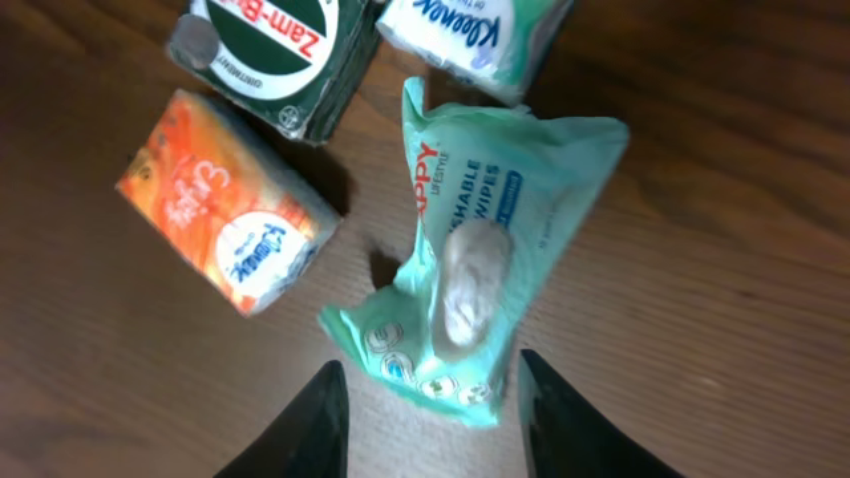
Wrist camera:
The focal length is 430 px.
A lid slides in horizontally and hides the packet located at (511, 170) only after hiding the package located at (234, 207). From which side of the image does it enter: left or right?
=> left
Should the operator aim the camera further left or right to push the package out of the frame sooner?
=> right
